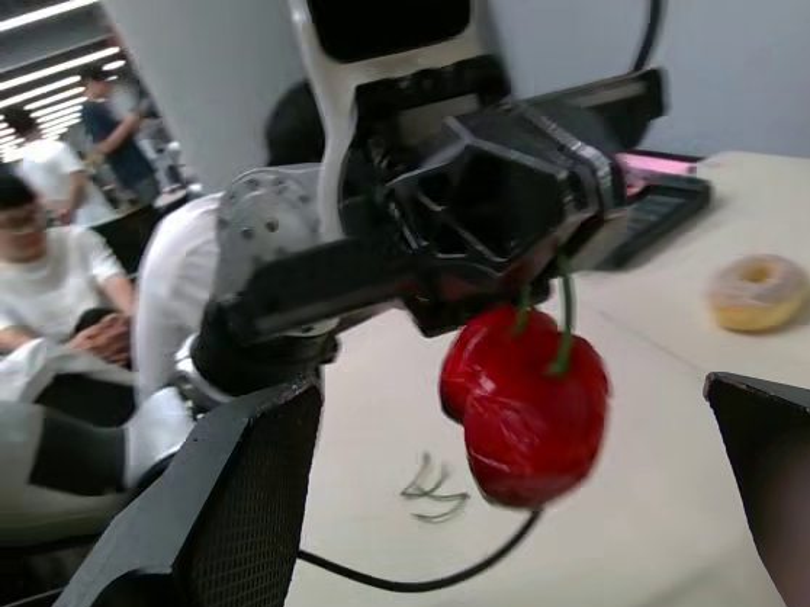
> open gripper how much for the cherries located at (524, 392)? Round it.
1 inch.
> depth of the cherries located at (524, 392)
Round it.
4 inches.
